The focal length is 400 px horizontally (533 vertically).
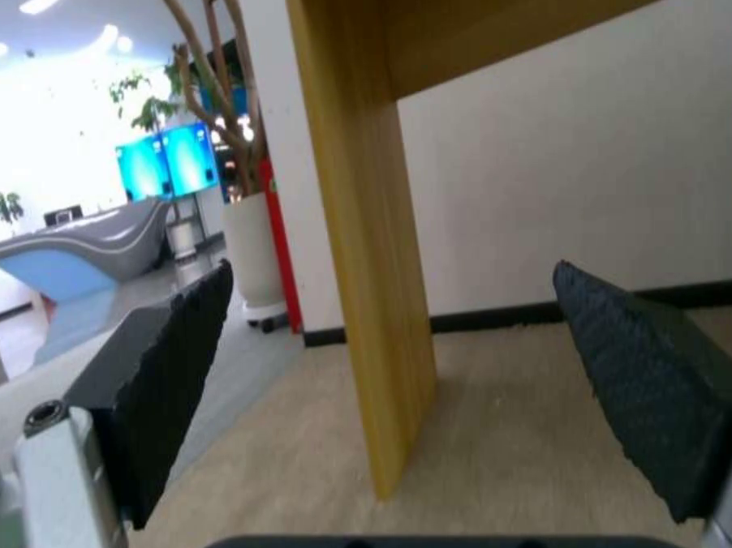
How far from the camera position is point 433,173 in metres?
1.19

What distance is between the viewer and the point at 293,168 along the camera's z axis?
1.36 m

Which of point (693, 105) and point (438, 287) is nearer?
point (693, 105)

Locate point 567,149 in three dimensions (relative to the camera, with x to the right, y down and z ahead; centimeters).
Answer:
(53.3, -24.7, 103.9)

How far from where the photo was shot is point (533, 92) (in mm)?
1048

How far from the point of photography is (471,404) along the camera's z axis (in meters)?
0.88

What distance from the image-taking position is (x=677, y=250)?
0.97 metres

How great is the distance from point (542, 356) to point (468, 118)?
1.740 ft

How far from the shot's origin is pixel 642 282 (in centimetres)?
101.2

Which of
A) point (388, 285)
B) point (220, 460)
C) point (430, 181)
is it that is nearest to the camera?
point (388, 285)

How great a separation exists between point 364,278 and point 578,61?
2.452ft

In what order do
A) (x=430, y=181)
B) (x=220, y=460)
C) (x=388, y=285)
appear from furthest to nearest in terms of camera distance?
(x=430, y=181) → (x=220, y=460) → (x=388, y=285)

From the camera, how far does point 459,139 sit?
1.14m

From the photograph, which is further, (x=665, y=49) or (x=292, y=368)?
(x=292, y=368)

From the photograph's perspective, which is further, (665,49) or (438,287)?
(438,287)

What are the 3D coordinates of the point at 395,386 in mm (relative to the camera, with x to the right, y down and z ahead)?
(57, 166, 766)

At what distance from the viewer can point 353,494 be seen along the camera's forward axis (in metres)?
0.73

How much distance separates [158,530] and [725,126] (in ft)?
4.65

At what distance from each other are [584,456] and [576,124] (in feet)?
2.18

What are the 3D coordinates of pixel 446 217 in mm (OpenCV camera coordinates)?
(244, -128, 1197)

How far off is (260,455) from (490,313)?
2.333 ft

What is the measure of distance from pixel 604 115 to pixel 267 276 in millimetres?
1307

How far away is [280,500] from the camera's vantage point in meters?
0.77
